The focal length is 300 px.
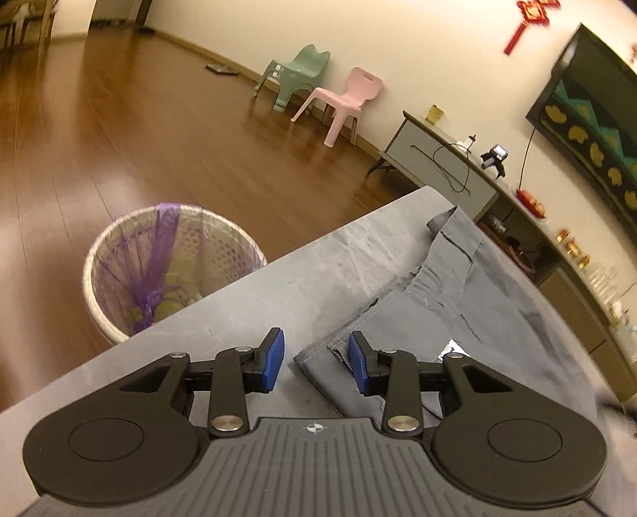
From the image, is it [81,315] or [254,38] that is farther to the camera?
[254,38]

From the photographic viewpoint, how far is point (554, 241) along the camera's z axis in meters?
1.267

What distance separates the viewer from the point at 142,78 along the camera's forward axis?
1.562 meters

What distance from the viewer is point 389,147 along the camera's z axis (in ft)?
5.321

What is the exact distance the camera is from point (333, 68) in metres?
1.952

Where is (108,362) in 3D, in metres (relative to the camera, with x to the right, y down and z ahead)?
(-0.106, 0.048, 0.123)

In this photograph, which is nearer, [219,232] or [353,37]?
[219,232]

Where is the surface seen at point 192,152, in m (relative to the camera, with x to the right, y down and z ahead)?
(-0.528, -0.506, 1.165)

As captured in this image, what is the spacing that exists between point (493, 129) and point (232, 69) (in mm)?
2380

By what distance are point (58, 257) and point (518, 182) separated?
87.45 inches

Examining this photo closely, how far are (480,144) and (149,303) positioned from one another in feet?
6.295

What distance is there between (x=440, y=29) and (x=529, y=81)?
2.200 feet

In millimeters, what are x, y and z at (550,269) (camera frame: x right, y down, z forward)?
(1277, 6, 1243)

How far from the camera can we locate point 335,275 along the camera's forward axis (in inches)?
9.72

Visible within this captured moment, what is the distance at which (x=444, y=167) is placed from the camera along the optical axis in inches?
56.71

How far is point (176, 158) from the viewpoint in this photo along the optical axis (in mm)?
1093

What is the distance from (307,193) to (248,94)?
1306 mm

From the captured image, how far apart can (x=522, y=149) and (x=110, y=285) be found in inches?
79.84

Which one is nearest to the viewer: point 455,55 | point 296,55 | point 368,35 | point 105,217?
point 105,217

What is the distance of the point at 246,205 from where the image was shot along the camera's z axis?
3.496 ft

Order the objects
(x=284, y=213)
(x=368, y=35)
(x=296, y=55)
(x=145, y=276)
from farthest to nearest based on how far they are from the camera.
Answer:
(x=296, y=55) → (x=368, y=35) → (x=284, y=213) → (x=145, y=276)

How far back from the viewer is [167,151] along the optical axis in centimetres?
109.9

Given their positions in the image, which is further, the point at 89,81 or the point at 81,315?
the point at 89,81
